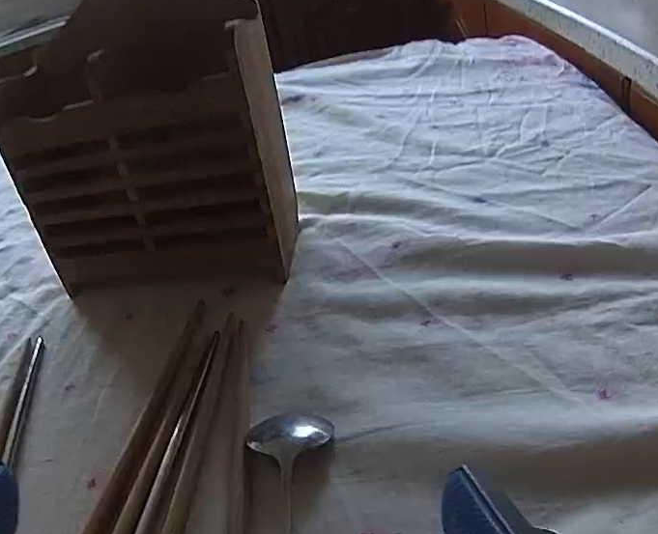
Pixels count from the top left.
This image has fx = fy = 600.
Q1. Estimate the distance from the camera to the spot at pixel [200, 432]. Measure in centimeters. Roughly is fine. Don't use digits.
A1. Twenty-three centimetres.

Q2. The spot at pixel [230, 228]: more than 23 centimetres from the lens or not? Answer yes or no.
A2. Yes.

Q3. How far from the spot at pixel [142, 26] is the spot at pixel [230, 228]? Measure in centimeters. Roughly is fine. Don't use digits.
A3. Thirteen centimetres.

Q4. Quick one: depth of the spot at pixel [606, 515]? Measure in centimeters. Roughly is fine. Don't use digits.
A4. Eighteen centimetres.

